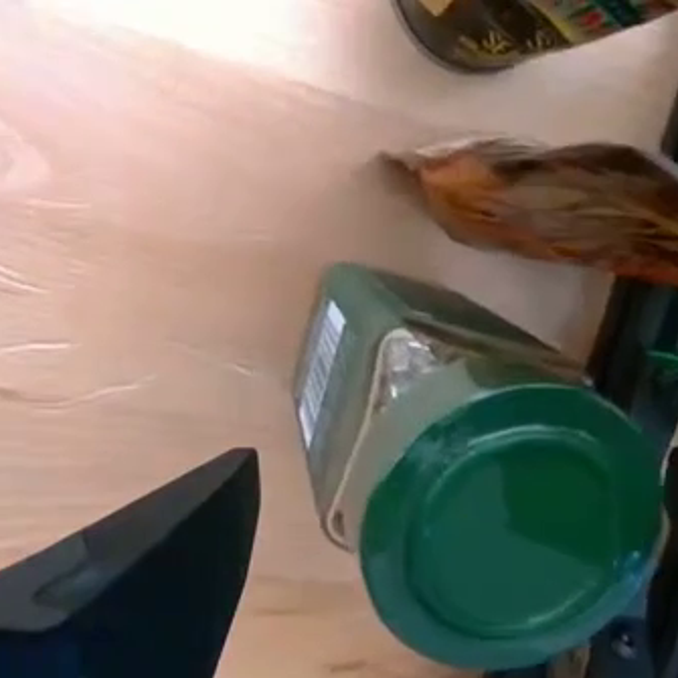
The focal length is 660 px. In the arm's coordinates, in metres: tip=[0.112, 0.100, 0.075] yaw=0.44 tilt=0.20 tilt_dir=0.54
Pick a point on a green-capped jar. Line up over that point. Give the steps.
Green-capped jar: at (476, 486)
Spot straight below the gripper: (477, 475)
Error right in the picture ≈ -0.006 m
Error up in the picture ≈ 0.010 m
Picture right, in the arm's axes = (cos(yaw), sin(yaw)) = (cos(0.44), sin(0.44)) = (0.905, 0.426)
Picture up, in the arm's axes = (-sin(yaw), cos(yaw)) = (-0.426, 0.905)
Move = error right × picture right + error up × picture up = -0.006 × (0.905, 0.426) + 0.010 × (-0.426, 0.905) = (-0.010, 0.006) m
Goal = tip + move = (0.112, 0.100) + (-0.010, 0.006) = (0.102, 0.106) m
Length of the move = √((-0.010)² + 0.006²) = 0.012 m
Already lined up (within 0.02 m)? 0.012 < 0.02, so yes
